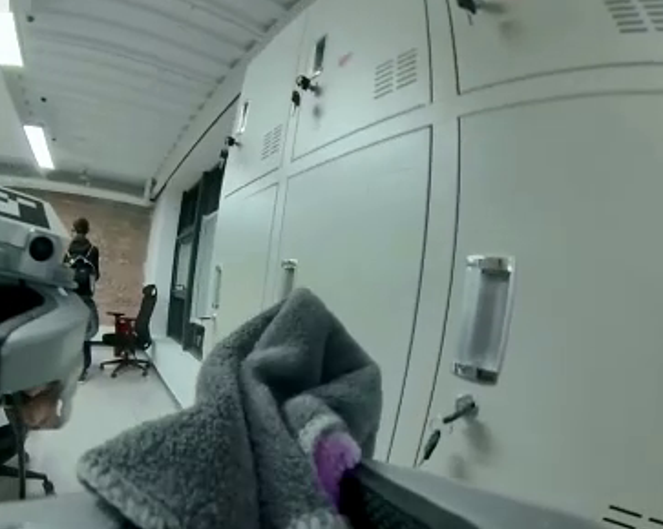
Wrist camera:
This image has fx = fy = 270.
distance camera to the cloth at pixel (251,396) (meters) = 0.08
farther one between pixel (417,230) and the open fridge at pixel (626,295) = Open fridge not visible
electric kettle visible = No
